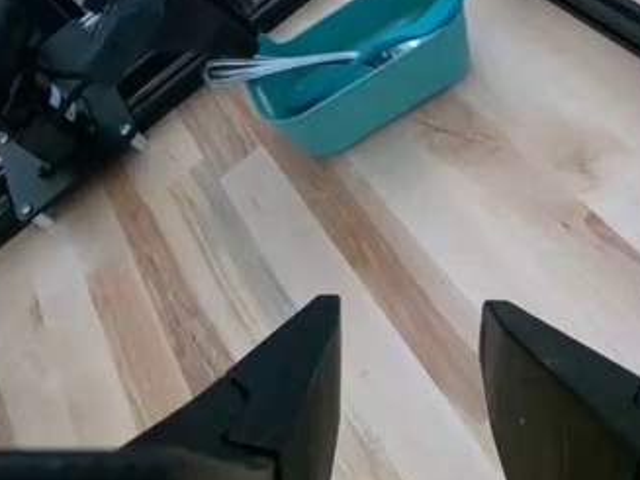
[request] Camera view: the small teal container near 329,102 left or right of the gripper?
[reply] left
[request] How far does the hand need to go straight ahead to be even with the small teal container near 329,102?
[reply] ~31.7 cm
